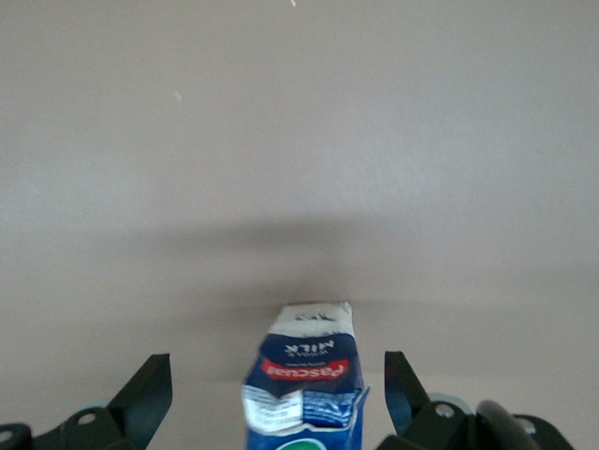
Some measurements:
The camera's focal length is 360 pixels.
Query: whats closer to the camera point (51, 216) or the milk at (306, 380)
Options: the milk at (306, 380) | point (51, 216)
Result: the milk at (306, 380)
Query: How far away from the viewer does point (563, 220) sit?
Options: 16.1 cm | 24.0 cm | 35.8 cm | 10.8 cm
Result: 35.8 cm
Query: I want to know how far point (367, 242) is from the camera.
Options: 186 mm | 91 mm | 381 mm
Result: 381 mm
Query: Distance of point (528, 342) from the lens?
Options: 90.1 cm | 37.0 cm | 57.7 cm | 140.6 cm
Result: 37.0 cm
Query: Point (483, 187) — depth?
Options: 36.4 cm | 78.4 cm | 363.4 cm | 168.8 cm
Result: 36.4 cm
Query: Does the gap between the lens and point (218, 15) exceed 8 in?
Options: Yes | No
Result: Yes
